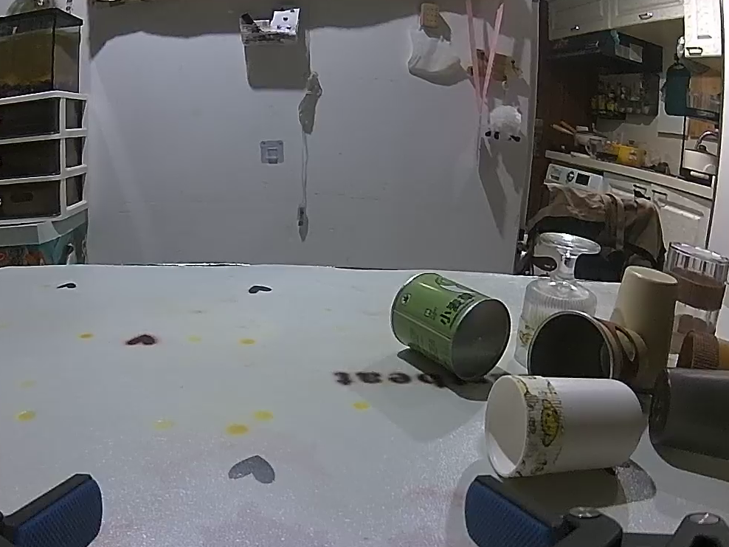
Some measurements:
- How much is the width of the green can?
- That'd be about 67 millimetres.
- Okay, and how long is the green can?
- Somewhere around 105 millimetres.
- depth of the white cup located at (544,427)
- 289 millimetres or so.
